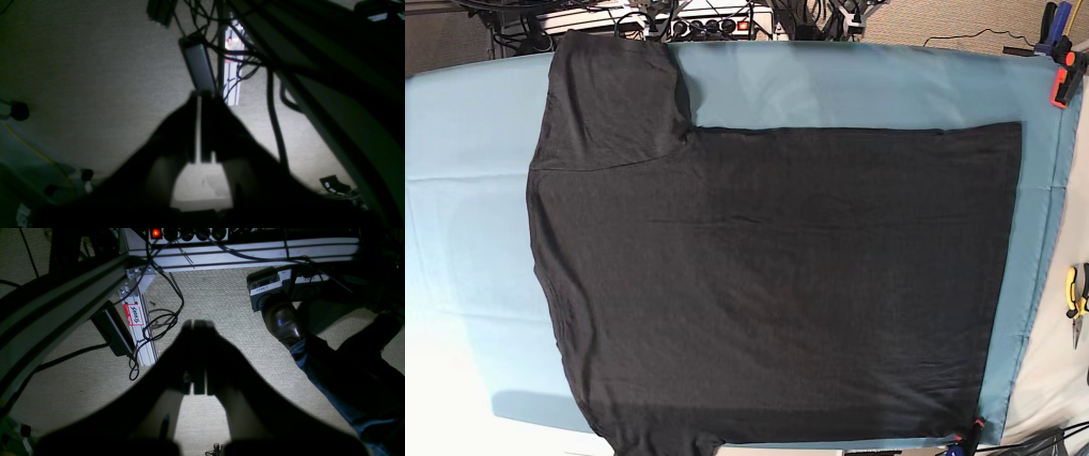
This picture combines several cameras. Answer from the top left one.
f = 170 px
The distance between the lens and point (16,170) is one hundred four centimetres.
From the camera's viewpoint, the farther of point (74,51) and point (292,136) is point (292,136).
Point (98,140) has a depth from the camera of eighty-nine centimetres.
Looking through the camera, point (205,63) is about sixty-three centimetres away.
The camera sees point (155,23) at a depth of fifty-six centimetres.
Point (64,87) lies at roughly sixty-nine centimetres from the camera.
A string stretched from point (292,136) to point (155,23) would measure ninety-three centimetres.
